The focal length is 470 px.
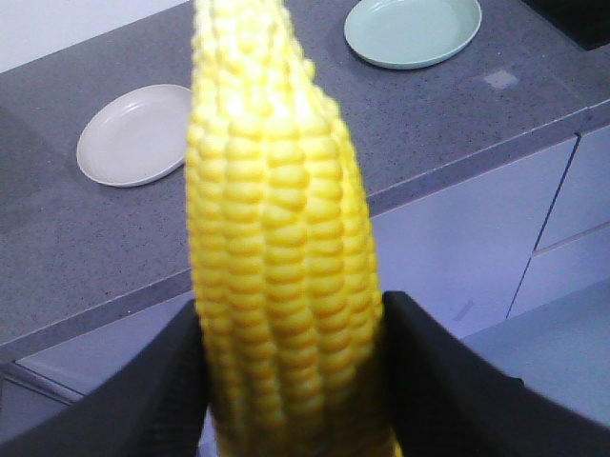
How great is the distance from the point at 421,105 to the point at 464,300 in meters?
0.486

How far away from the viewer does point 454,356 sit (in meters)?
0.088

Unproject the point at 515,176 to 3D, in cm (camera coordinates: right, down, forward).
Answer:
(30.3, -4.2, 64.6)

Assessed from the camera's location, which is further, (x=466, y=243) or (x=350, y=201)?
(x=466, y=243)

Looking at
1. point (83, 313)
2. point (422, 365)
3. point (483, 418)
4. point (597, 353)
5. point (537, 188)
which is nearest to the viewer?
point (483, 418)

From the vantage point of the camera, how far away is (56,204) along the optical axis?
0.670 meters

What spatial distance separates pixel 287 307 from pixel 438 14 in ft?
2.402

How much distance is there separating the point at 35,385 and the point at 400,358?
2.234 feet

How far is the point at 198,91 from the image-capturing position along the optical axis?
95mm

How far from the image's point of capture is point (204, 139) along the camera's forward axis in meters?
0.092

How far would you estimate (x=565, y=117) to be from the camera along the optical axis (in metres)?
0.575

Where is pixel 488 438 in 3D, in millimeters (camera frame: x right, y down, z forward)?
(27, 32, 66)

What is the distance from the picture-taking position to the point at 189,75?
78.2cm

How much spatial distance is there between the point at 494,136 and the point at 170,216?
16.54 inches

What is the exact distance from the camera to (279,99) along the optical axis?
9.2 cm

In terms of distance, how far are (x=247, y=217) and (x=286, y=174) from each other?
0.011 m

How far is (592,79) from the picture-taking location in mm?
598

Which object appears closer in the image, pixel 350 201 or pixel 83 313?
pixel 350 201

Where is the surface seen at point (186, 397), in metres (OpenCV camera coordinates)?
(-0.021, 0.037, 0.092)

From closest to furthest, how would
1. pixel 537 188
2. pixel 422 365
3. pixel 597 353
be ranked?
pixel 422 365 → pixel 537 188 → pixel 597 353

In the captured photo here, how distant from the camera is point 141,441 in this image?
71 millimetres

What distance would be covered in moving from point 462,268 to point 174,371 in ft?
2.669
